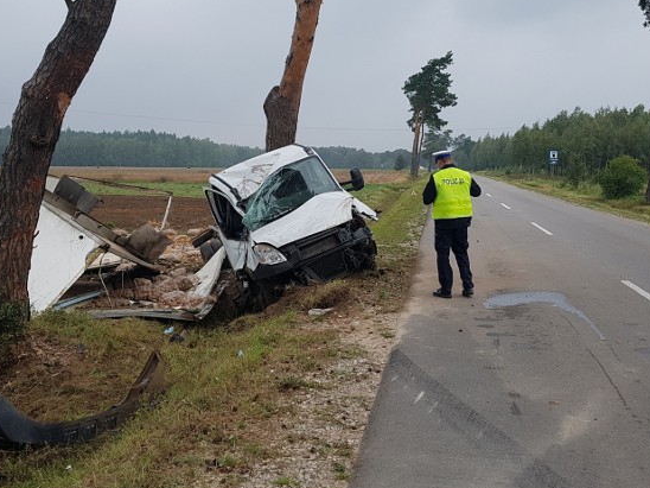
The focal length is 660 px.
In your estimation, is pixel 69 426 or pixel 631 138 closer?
pixel 69 426

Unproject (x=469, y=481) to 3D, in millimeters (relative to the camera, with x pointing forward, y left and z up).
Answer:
(3823, -798, -1313)

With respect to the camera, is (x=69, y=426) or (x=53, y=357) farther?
(x=53, y=357)

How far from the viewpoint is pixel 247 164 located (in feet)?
32.9

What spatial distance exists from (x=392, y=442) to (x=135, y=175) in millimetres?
75820

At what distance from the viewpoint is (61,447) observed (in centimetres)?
472

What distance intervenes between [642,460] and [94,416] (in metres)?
3.70

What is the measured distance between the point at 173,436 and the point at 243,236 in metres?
5.02

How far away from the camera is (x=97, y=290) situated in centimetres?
969

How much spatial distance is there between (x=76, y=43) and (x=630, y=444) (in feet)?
18.4

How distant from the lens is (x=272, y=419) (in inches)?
184

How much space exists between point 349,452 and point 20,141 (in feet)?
13.8

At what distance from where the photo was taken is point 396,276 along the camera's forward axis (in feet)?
34.1

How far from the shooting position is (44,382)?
623 cm

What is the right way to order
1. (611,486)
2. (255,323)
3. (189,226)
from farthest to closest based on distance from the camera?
(189,226) → (255,323) → (611,486)

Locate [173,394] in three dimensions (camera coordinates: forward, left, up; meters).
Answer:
(5.46, 1.24, -1.23)

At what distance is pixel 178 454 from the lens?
415 cm

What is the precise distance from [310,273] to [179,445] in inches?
188

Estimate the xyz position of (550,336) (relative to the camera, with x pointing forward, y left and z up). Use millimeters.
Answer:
(6809, -2263, -916)

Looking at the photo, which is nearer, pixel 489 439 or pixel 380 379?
pixel 489 439

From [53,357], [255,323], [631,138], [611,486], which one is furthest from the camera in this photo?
[631,138]

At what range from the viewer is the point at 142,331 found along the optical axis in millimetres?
8302

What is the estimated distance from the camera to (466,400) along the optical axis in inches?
199
